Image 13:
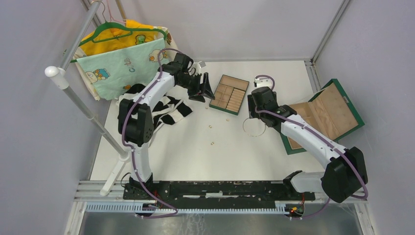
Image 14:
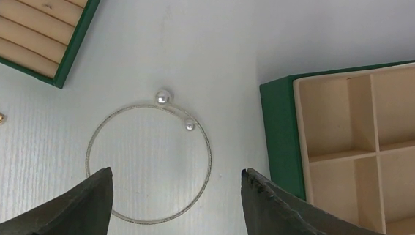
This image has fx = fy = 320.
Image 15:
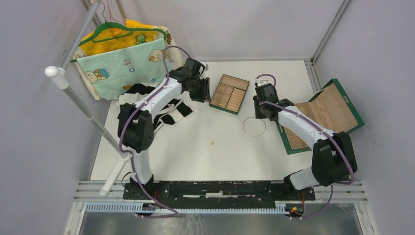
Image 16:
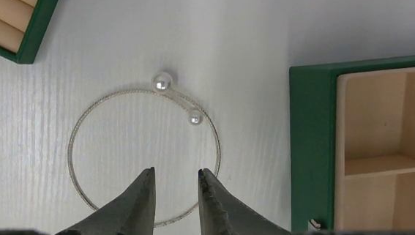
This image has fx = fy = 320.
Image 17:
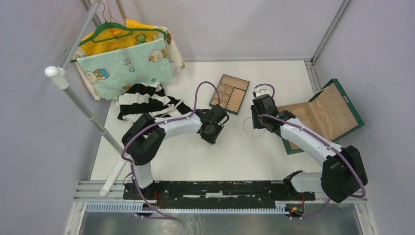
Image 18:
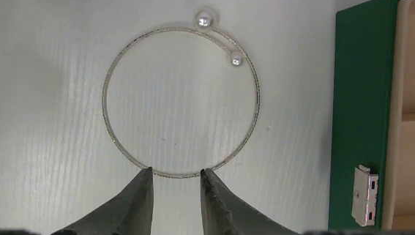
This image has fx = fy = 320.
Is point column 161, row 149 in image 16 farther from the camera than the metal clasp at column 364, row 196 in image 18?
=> yes
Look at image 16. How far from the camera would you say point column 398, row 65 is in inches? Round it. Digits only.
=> 7
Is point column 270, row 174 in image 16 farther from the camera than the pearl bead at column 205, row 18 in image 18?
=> yes
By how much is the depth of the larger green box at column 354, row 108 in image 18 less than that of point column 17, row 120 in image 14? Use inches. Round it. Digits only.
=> 2
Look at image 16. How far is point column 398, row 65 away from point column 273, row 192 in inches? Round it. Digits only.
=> 5
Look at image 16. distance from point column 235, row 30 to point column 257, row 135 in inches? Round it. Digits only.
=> 3
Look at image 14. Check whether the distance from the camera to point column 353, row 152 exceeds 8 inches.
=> yes
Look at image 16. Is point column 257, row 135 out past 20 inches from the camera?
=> no
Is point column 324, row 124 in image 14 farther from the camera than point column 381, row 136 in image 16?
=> yes
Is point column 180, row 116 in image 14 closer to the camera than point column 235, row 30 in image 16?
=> no
